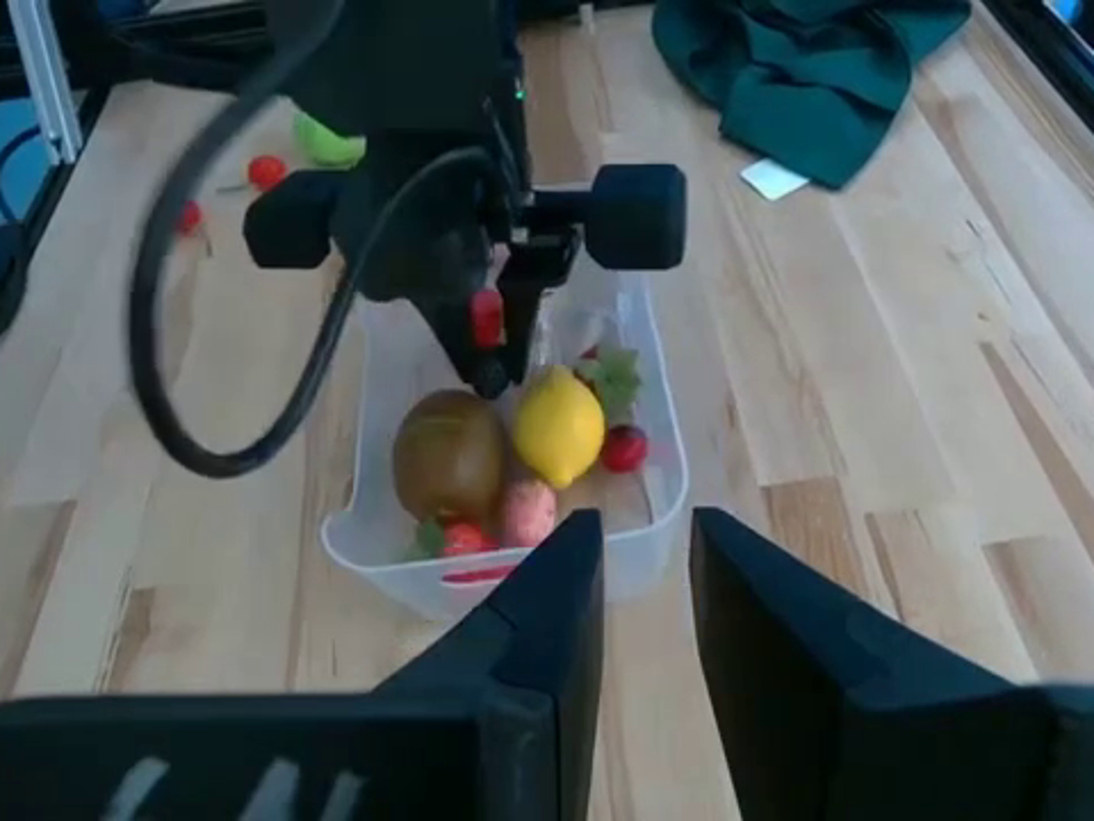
What's the depth of the toy produce at (x=447, y=436) in this frame? Measure in inches.
about 12.8 inches
Could you tell me whether the toy produce at (x=447, y=436) would fit into a gap 1 inch wide?
no
Does a 4 inches opening suffice to grasp the yellow toy lemon at (x=559, y=425) across its width?
yes
Estimate the camera's range to the yellow toy lemon at (x=559, y=425). Measure in inches.
about 12.7 inches
